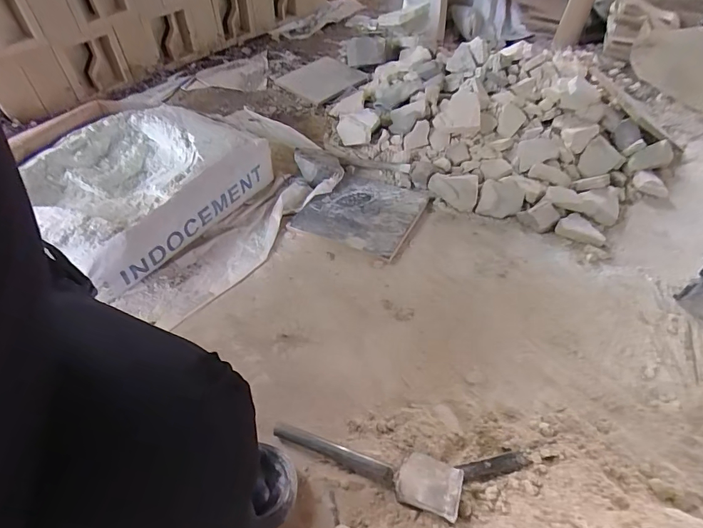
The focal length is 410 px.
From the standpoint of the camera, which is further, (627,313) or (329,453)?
(627,313)

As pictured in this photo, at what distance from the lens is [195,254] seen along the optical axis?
842 millimetres

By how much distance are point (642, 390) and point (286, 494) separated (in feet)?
1.871

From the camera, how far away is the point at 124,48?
4.131 feet

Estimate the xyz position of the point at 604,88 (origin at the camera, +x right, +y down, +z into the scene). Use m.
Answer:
(0.810, -0.560, 1.298)

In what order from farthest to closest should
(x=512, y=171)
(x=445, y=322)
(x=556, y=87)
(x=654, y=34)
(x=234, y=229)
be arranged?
(x=654, y=34)
(x=556, y=87)
(x=512, y=171)
(x=234, y=229)
(x=445, y=322)

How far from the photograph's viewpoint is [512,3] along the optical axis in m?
2.085

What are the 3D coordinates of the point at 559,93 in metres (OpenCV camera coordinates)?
(0.563, -0.460, 1.099)

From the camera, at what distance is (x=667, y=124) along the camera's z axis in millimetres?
1284

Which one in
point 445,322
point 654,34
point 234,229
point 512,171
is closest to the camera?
point 445,322

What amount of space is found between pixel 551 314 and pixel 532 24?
1487mm

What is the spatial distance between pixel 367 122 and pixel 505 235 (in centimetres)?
45.8

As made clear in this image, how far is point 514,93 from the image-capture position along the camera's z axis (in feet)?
3.679

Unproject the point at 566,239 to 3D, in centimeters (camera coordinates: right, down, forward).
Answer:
(47.4, -5.4, 89.5)

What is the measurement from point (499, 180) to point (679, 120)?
2.562 ft

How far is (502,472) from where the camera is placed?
21.37 inches

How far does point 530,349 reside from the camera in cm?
69.6

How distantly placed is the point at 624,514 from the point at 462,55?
4.080ft

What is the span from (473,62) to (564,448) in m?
1.110

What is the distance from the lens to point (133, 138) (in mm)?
912

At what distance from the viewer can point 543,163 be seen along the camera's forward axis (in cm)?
101.0

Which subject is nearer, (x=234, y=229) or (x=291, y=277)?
(x=291, y=277)

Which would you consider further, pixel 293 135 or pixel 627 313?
pixel 293 135
